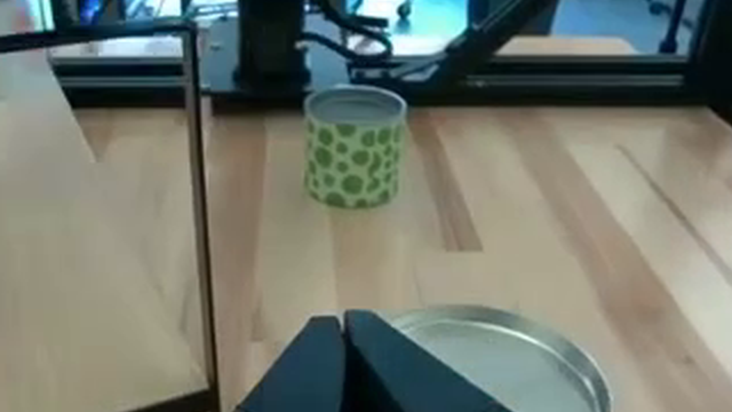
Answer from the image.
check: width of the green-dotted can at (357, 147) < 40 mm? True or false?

false

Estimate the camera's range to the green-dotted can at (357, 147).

449 mm

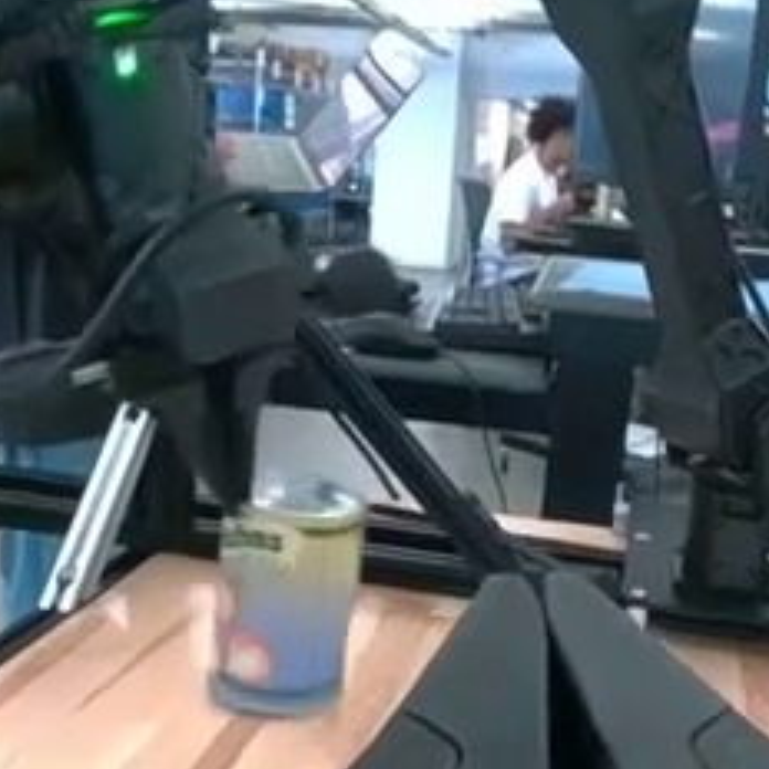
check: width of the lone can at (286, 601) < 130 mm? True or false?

true

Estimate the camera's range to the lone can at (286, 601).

500 mm

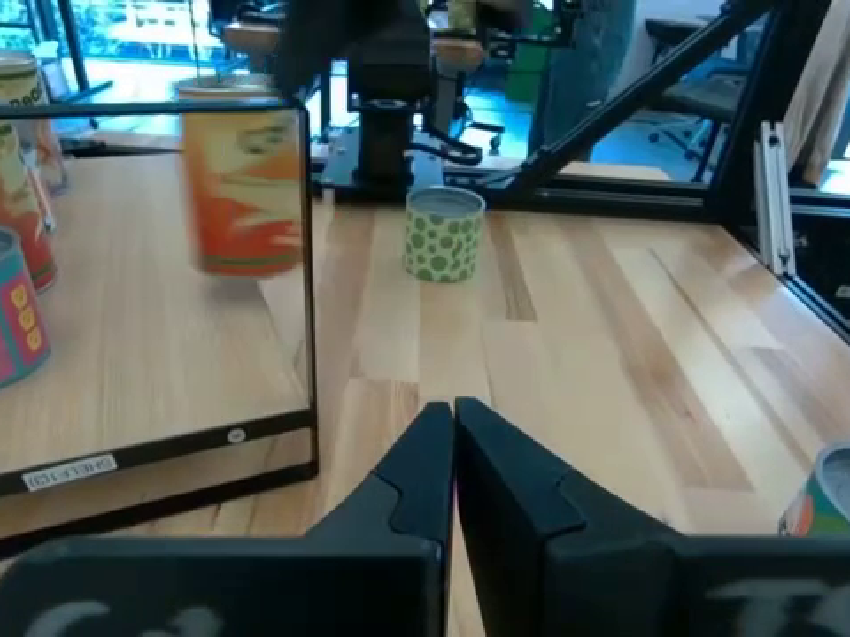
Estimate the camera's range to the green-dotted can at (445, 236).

441 mm

